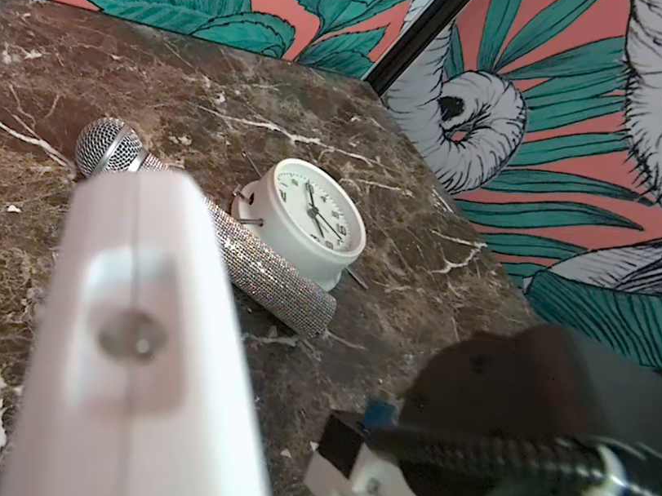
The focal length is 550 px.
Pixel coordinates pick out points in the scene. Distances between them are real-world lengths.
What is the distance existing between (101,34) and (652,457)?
52.7 centimetres

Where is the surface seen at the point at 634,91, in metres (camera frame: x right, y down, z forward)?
(0.344, -0.179, 0.811)

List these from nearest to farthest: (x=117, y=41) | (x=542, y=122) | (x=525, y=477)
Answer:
(x=525, y=477)
(x=117, y=41)
(x=542, y=122)

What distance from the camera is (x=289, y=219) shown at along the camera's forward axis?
458mm

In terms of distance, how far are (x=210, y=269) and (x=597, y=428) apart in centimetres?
13.9

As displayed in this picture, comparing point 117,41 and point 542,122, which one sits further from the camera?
point 542,122

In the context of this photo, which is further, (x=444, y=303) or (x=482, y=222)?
(x=482, y=222)

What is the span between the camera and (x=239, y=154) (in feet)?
1.84

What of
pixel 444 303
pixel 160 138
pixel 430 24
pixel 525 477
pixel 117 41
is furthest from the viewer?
pixel 430 24

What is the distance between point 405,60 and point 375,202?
13.99 inches

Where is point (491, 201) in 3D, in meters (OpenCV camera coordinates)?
(0.213, -0.064, 0.909)

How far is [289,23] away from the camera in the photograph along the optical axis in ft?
2.57

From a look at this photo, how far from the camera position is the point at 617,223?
823 millimetres

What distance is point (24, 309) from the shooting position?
0.30 meters

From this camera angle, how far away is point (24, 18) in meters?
0.45

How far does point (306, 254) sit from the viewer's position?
0.46 metres

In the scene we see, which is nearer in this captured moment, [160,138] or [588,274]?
[160,138]

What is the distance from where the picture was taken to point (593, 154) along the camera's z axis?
2.748 feet

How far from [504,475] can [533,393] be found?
25 millimetres

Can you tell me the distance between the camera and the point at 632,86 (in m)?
0.81

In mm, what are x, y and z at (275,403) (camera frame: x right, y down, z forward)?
(-43, 104, 406)

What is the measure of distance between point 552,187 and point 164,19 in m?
0.56

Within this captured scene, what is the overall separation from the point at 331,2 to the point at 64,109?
1.596 ft
